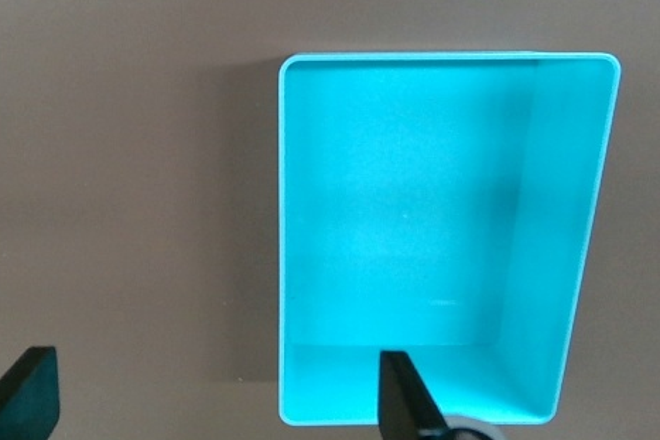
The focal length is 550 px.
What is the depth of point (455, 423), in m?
0.475
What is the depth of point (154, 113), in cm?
50.1
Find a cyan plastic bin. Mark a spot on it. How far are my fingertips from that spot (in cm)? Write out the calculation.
Where the fingertips would meet: pixel (223, 362), depth ≈ 16.4 cm
Cyan plastic bin: pixel (440, 178), depth ≈ 51.6 cm
Forward = object depth − fingertip depth = 51.6 − 16.4 = 35.2 cm
Right of the fingertips ≈ 18.2 cm
Down from the fingertips ≈ -4.5 cm
Straight-line distance = √(forward² + right² + down²) = √(35.2² + 18.2² + (-4.5)²) = 39.9 cm
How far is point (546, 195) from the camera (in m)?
0.476
